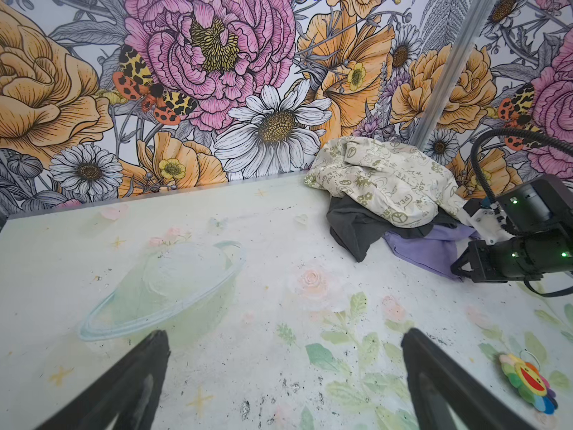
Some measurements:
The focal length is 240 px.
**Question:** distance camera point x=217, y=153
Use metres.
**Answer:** Approximately 0.627 m

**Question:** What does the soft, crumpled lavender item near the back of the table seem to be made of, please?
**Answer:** It seems to be made of fabric.

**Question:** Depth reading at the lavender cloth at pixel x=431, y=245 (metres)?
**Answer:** Approximately 0.551 m

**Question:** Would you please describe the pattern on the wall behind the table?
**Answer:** The wall is covered with large illustrated flowers in pink, orange and white, with grey leaves.

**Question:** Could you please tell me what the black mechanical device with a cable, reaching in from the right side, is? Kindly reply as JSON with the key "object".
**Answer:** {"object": "robot gripper"}

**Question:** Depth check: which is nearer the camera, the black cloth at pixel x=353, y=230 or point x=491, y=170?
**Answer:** The black cloth at pixel x=353, y=230

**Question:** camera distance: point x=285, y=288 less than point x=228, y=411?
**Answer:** No

